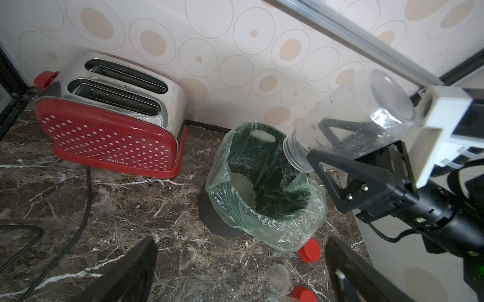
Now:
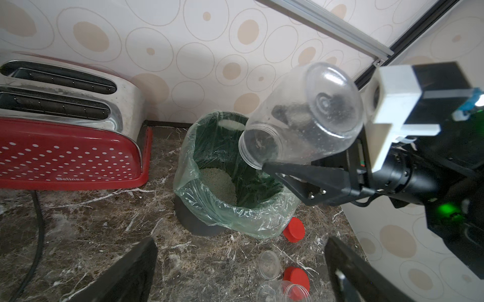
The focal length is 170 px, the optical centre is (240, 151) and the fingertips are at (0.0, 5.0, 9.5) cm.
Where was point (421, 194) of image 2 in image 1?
[461, 242]
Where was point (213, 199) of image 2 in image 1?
[241, 203]
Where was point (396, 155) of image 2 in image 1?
[440, 189]
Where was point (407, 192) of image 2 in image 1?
[445, 234]
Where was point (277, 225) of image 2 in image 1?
[297, 241]
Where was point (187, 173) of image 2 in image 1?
[220, 175]
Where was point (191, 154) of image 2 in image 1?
[226, 158]
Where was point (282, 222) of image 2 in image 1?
[302, 239]
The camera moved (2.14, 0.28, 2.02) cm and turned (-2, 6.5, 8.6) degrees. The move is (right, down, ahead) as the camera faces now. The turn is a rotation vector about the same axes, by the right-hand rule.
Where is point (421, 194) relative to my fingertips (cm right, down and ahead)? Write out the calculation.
In image 1: (461, 242)
Lens distortion: small
With the camera's turn undone = (461, 242) rotated by (2, -6.5, -8.6) degrees = (422, 196)
Shift in y = 196 - 194 = 2 px, too small to triangulate
Estimated depth ≈ 19.0 cm
Right of the camera ≈ 20.5 cm
Down from the camera ≈ 4.6 cm
From the fingertips = (right, down, depth) - fingertips = (20.5, 4.6, 19.0) - (0.0, 5.0, 9.5) = (20.5, -0.4, 9.5) cm
Is that point where the fingertips would close? no
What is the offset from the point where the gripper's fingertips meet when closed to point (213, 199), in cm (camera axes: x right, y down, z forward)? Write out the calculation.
In image 1: (241, 203)
Lens distortion: small
With the camera's turn undone = (241, 203) rotated by (2, -6.5, -8.6) degrees = (229, 197)
Shift in x = 229 - 213 = 16 px
Pixels from centre = 229 - 240 = -11 px
Depth = (focal length * move right - pixels from centre * move ahead) / shift = (170 * 2.14 - (-11) * 2.02) / 16 = (363.8 - (-22.22)) / 16 = 386.02 / 16 = 24.1 cm
Right of the camera ≈ -3.8 cm
Down from the camera ≈ 6.5 cm
From the fingertips = (right, down, depth) - fingertips = (-3.8, 6.5, 24.1) - (0.0, 5.0, 9.5) = (-3.8, 1.5, 14.6) cm
Is that point where the fingertips would close? no
